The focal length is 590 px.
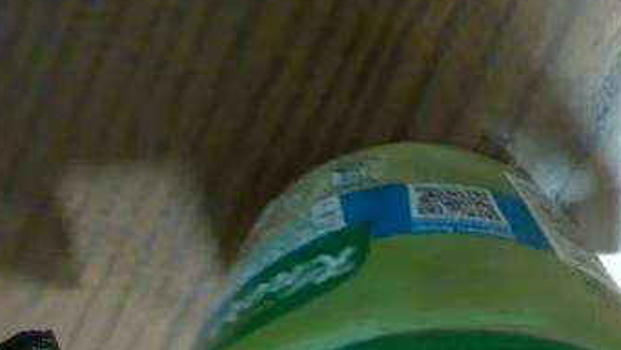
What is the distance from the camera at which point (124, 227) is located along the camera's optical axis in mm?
117

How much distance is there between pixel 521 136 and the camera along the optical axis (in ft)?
0.336

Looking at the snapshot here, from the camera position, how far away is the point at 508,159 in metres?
0.104

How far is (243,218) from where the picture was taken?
0.373ft

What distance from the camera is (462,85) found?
3.97 inches

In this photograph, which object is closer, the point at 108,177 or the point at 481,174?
the point at 481,174

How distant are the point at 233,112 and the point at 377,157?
0.089ft

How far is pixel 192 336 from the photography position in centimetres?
12.4

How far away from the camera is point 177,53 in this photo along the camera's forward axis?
0.345 feet

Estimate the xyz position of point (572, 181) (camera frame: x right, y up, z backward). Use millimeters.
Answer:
(49, -1, -104)

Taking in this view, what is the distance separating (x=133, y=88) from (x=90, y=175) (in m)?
0.019

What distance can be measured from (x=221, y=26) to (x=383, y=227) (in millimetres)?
48

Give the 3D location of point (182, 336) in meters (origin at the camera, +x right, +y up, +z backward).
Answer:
(-0.025, -0.032, -0.124)

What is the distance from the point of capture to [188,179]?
0.113 metres

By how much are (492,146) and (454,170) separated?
0.050ft

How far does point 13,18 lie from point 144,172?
0.107 feet

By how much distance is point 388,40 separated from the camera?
0.100 meters

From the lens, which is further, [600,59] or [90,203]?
[90,203]

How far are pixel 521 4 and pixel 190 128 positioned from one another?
0.062 meters

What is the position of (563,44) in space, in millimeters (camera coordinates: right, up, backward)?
(44, 23, -97)
